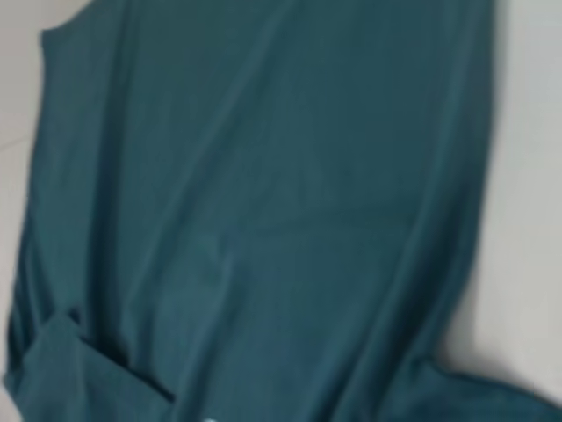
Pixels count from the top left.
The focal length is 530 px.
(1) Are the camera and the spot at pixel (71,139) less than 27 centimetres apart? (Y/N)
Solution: N
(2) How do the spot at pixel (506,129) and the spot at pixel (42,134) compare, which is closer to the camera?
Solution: the spot at pixel (506,129)
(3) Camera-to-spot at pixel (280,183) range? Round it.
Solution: 34 centimetres
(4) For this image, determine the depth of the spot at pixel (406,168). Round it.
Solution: 29 centimetres
